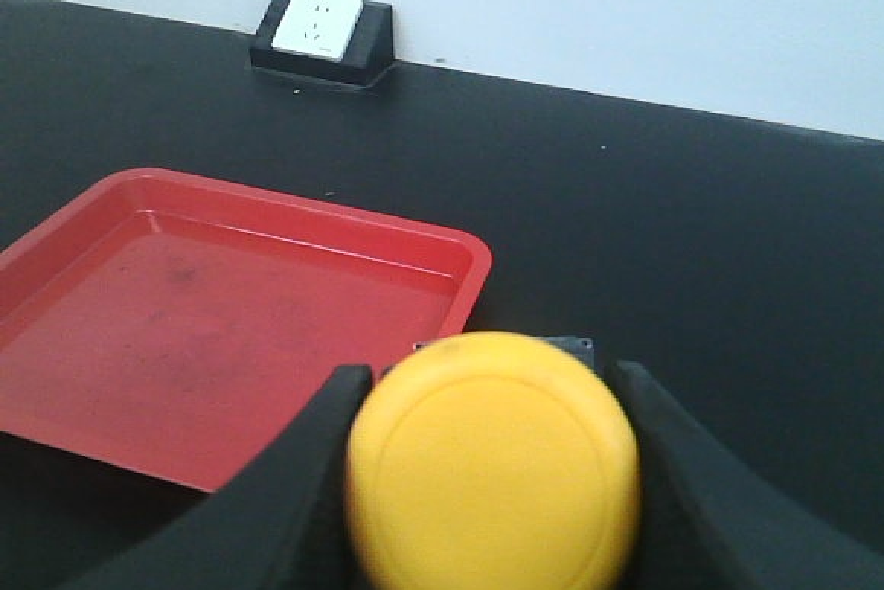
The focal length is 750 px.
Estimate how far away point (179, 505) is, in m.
0.415
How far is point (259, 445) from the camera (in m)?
0.445
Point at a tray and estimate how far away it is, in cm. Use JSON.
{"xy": [180, 308], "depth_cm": 53.6}
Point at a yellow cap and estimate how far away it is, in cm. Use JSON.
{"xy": [493, 488], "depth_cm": 8.6}
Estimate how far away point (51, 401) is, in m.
0.463
